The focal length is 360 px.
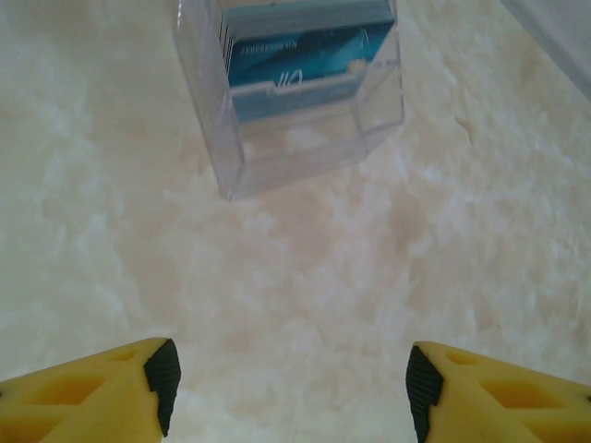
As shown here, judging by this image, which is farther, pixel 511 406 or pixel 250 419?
pixel 250 419

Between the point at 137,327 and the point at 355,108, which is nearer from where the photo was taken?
the point at 137,327

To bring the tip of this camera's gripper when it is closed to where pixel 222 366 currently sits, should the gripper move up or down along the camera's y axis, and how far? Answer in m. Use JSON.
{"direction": "down", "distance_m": 0.053}

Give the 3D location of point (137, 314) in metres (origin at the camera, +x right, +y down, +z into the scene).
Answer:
(-0.084, 0.049, 0.199)

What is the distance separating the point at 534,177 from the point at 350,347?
0.240 meters

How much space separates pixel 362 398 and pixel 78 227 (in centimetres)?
22.3

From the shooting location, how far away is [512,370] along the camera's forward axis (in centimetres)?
7.3

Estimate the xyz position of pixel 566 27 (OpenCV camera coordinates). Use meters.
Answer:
(0.257, -0.183, 0.333)

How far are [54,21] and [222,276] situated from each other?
0.155 meters

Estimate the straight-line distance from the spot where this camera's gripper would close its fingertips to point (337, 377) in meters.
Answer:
0.183

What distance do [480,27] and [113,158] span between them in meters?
0.299

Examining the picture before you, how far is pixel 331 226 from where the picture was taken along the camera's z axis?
0.811ft

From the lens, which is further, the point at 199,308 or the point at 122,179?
the point at 199,308

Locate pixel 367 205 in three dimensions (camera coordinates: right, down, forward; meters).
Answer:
(0.055, -0.014, 0.258)

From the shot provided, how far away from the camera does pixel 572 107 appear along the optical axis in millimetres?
354

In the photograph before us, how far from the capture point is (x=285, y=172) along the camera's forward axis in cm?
23.0

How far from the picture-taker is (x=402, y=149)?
26.8 centimetres

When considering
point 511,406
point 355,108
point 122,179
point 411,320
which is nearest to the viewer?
point 511,406

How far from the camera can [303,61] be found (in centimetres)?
17.0

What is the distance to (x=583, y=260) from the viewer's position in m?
0.380

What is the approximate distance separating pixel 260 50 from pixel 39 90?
11.1 cm

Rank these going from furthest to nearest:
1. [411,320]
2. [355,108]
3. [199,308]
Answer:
[411,320] → [355,108] → [199,308]

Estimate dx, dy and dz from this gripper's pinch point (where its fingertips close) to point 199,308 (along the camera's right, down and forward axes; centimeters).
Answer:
(-5.3, 1.5, 11.9)

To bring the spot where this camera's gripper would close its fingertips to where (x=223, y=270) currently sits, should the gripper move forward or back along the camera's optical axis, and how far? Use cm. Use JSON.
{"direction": "forward", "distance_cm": 12.4}

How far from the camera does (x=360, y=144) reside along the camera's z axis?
0.253 m

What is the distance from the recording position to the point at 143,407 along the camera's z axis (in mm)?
74
